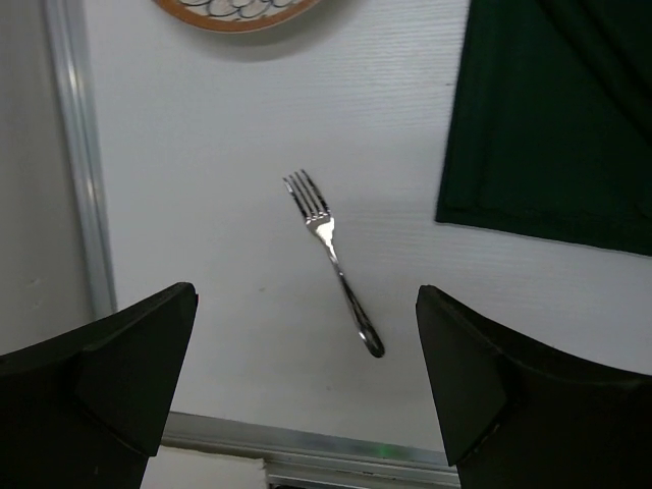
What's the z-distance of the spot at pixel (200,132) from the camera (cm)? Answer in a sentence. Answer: Looking through the camera, the spot at pixel (200,132) is about 33.7 cm away.
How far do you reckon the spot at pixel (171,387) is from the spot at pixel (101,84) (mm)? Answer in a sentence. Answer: From the spot at pixel (171,387) to the spot at pixel (101,84) it is 330 mm.
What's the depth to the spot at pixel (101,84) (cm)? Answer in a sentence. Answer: The estimated depth of the spot at pixel (101,84) from the camera is 35.3 cm.
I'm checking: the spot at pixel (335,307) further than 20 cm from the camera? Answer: yes
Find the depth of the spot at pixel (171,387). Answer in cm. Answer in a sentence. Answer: Seen from the camera, the spot at pixel (171,387) lies at a depth of 12.6 cm.
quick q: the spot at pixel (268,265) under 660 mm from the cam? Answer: yes
